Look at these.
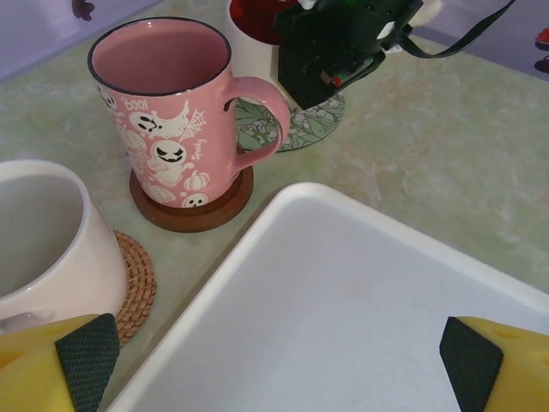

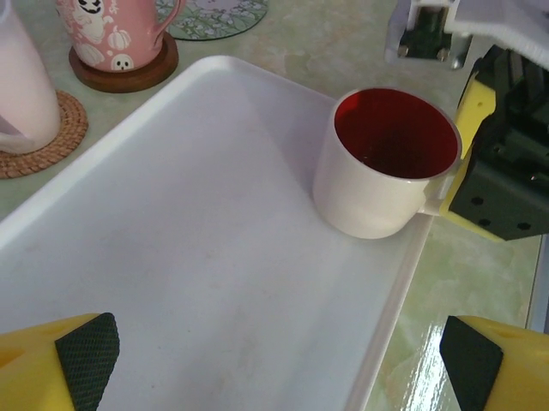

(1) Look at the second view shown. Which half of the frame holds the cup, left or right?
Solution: Right.
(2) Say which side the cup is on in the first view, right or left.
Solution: Left.
